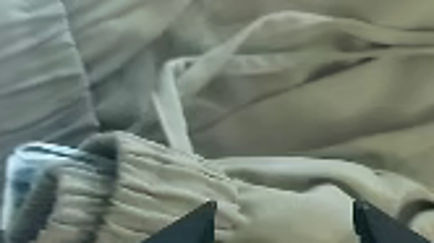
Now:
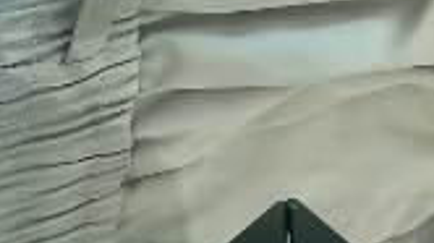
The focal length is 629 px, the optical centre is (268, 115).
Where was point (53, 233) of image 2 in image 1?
out of view
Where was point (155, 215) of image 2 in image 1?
out of view
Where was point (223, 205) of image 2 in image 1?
out of view
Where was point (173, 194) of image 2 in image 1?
out of view
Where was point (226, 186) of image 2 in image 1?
out of view
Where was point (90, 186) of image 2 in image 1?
out of view
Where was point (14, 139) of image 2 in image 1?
out of view
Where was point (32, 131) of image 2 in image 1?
out of view
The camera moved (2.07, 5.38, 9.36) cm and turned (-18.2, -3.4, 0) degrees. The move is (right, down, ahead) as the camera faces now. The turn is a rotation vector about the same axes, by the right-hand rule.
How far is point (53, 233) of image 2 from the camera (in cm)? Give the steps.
Same point in image 1: out of view, so can't triangulate
Estimated depth ≈ 23.8 cm
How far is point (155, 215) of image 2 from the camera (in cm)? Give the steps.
Same point in image 1: out of view, so can't triangulate
Estimated depth ≈ 28.2 cm
